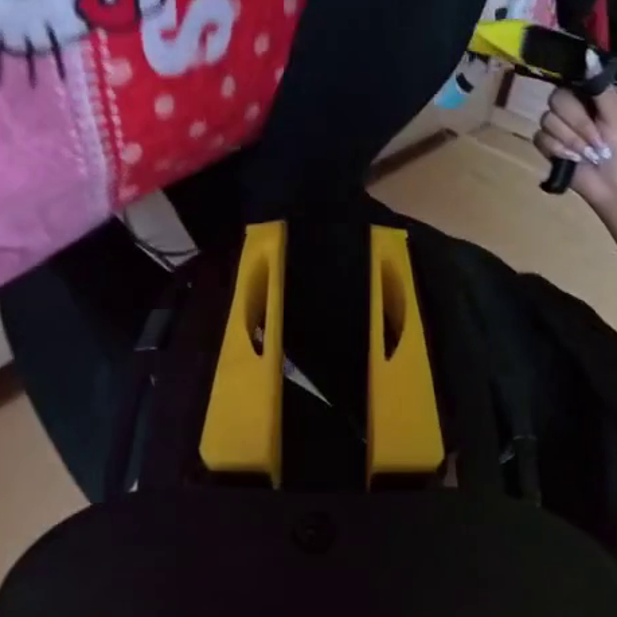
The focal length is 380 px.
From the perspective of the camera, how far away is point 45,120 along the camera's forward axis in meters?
0.070

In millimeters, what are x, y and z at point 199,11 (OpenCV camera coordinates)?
(-30, -75, 76)

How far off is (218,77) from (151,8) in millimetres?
32

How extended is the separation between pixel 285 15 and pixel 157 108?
52 mm

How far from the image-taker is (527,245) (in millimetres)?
1100

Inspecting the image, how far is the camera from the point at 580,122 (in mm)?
208

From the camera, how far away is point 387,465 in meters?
0.067

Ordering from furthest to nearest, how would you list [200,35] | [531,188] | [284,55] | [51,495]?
[531,188] → [51,495] → [284,55] → [200,35]

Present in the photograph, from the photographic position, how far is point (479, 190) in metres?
1.296

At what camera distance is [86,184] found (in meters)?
0.096

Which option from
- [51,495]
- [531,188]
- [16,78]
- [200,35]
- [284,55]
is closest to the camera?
[16,78]

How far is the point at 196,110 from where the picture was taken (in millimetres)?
101

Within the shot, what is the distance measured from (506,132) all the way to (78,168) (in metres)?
2.343

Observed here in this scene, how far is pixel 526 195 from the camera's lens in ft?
4.296

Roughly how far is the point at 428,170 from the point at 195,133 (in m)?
1.417

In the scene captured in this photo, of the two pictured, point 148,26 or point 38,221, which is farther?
point 38,221

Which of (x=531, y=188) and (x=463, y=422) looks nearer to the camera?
(x=463, y=422)

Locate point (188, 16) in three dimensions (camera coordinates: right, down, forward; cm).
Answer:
(-3.2, -7.2, 7.5)

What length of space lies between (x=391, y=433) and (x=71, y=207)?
107mm

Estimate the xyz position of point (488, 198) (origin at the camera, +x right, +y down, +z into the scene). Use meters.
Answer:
(0.676, -0.394, 1.266)

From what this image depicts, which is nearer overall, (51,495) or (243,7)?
(243,7)

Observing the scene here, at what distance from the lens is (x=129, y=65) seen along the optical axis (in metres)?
0.074

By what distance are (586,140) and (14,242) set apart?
0.338 m
